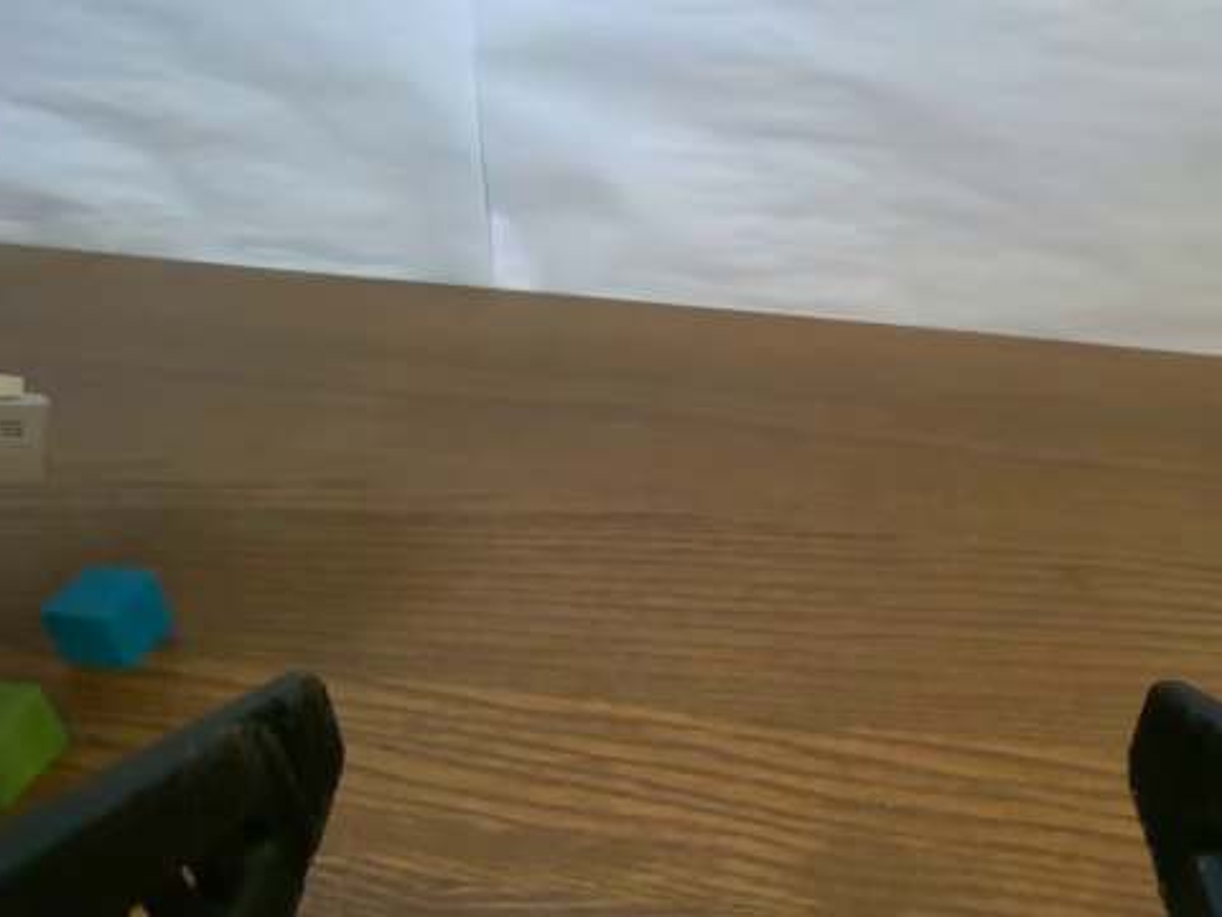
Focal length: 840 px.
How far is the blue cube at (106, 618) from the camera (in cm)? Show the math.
True size ≈ 3.8 cm
Edge pixels: (106, 566), (106, 668)
Size in the image = 668 - 566 = 102 px
Depth = focal length × true size / size in the image = 840 × 3.8 / 102 = 31.3 cm
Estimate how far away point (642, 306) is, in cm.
62.7
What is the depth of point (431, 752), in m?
0.29
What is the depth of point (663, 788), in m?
0.28
